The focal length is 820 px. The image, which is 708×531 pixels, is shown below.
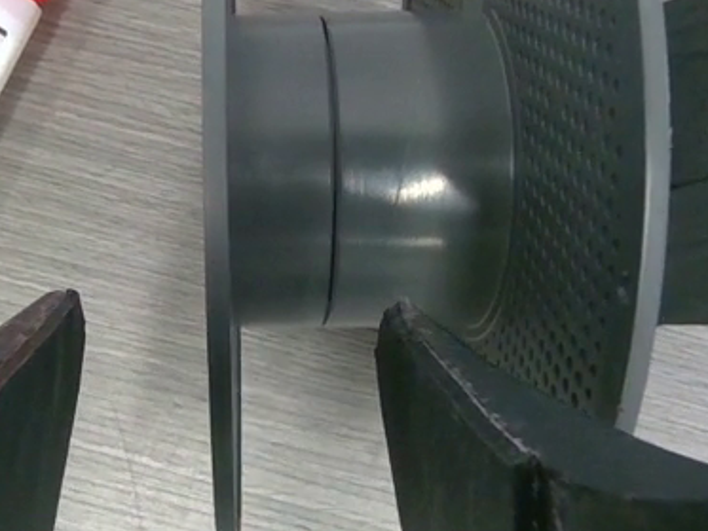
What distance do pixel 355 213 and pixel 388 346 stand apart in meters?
0.050

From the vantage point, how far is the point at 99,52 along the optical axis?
12.07 inches

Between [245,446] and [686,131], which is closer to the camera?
[245,446]

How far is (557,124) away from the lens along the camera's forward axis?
0.163m

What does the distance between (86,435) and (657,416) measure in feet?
0.700

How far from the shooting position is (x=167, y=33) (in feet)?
1.019

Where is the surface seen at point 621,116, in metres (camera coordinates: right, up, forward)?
(0.043, 0.025, 0.140)

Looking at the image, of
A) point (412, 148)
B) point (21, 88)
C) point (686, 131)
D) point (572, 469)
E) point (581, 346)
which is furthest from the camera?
point (686, 131)

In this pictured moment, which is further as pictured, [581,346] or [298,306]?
[298,306]

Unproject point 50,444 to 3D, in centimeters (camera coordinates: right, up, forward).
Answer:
(-4.7, -2.8, 12.4)

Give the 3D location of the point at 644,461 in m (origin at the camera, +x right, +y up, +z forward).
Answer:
(0.027, -0.018, 0.082)

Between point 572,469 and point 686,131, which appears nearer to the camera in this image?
point 572,469

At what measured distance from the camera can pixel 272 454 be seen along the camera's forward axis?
307 millimetres

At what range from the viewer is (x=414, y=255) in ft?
0.620

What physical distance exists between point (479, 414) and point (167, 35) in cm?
25.6

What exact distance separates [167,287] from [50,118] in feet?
0.263

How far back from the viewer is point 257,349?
0.309 m

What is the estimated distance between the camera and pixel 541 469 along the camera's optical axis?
0.077m

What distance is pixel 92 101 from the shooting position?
305 millimetres

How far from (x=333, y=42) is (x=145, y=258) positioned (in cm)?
14.7

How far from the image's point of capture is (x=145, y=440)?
30.1 cm

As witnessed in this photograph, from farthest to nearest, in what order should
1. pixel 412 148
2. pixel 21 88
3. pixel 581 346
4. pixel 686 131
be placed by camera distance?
pixel 686 131, pixel 21 88, pixel 412 148, pixel 581 346

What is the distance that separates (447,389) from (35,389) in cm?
5.8
